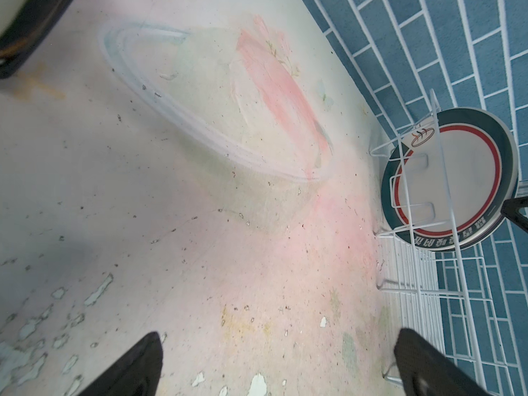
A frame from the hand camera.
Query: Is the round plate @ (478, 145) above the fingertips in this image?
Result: Yes.
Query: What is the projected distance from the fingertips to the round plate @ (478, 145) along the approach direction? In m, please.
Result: 0.246 m.
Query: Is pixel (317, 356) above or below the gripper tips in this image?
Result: Below.
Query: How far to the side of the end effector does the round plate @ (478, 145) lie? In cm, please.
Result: Right by 26.1 cm.
